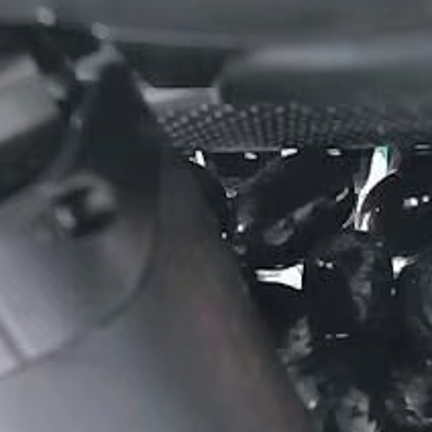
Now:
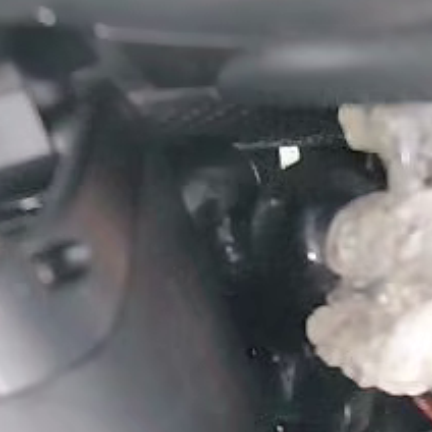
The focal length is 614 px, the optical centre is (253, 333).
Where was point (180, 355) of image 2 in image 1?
moved
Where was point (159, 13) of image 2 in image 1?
on the gripper
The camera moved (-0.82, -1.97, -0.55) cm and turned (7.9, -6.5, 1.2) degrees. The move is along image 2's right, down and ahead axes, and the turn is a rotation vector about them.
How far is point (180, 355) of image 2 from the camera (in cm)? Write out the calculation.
In image 1: it moved, so can't triangulate
Estimated depth ≈ 6.3 cm
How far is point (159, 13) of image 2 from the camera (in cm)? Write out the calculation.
In image 1: it moves with the camera, so can't triangulate
Estimated depth ≈ 4.6 cm
